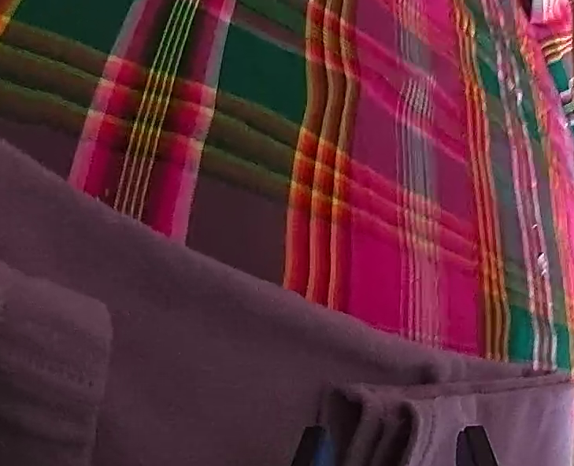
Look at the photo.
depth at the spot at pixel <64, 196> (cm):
10.5
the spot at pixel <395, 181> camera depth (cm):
21.3
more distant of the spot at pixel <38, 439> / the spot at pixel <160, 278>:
spot at pixel <160, 278>
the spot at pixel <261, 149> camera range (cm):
16.6
